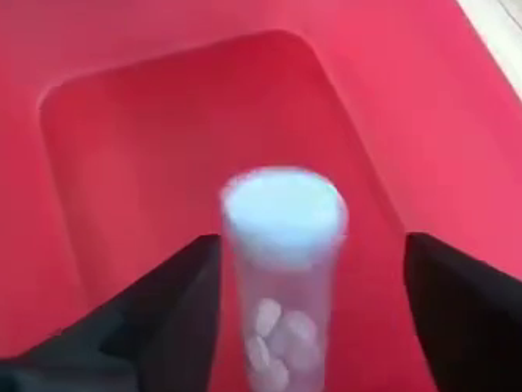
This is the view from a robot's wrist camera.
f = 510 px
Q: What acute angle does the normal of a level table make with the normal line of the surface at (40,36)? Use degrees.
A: 89
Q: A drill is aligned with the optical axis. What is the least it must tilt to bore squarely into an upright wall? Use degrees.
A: 68
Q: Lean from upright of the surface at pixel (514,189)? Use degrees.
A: 8
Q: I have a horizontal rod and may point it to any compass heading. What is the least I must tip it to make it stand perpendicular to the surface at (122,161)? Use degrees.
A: 89
